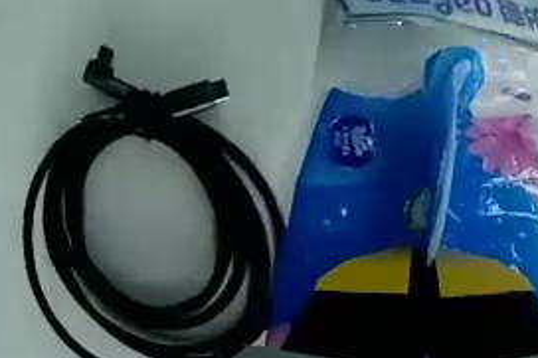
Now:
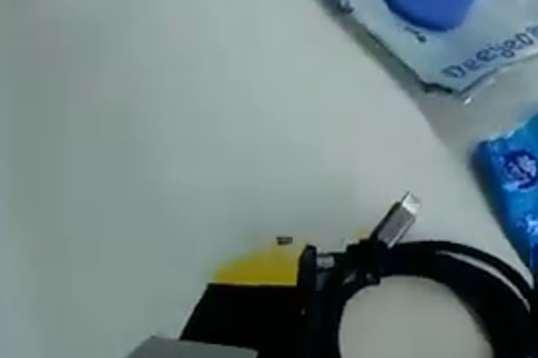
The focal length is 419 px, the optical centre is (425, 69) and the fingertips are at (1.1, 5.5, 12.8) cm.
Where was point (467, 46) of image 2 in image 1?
out of view
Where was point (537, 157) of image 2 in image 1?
[378, 139]
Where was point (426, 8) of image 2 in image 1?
out of view
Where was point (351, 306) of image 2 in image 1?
[114, 146]
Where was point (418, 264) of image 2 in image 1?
[193, 149]
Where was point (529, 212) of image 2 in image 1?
[329, 189]
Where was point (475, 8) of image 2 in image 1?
out of view
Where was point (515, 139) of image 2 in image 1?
[369, 105]
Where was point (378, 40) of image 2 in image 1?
out of view
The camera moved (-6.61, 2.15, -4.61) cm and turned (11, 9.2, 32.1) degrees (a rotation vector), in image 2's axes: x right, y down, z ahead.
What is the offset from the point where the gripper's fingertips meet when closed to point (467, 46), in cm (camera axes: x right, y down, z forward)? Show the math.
Match in image 1: out of view, so can't triangulate
Depth by eye ~ 22.7 cm
Right of the camera = (x - centre x) * depth / focal length = (467 - 425) * 22.7 / 419 = 2.3 cm
Down from the camera = (y - centre y) * depth / focal length = (46 - 69) * 22.7 / 419 = -1.2 cm
From the fingertips = (right, down, depth) - fingertips = (2.3, -1.2, 22.7) - (1.1, 5.5, 12.8) = (1.2, -6.7, 9.9) cm
Between the fingers? no
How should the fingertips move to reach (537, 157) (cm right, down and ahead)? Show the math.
Match in image 1: (378, 139)
Lens distortion: small
Without the rotation = (378, 139) rotated by (-11, -9.2, -32.1) degrees = (379, 259)
Disparity in x = 379 - 537 = -158 px
Pixels from centre = 379 - 425 = -46 px
Depth = (focal length * move right - pixels from centre * move ahead) / disparity = (419 * (-6.61) - (-46) * (-4.61)) / (-158) = (-2769.59 - 212.06) / (-158) = -2981.65 / (-158) = 18.9 cm
Right of the camera ~ 5.2 cm
Down from the camera ~ 4.1 cm
From the fingertips = (right, down, depth) - fingertips = (5.2, 4.1, 18.9) - (1.1, 5.5, 12.8) = (4.1, -1.4, 6.1) cm
Between the fingers? no
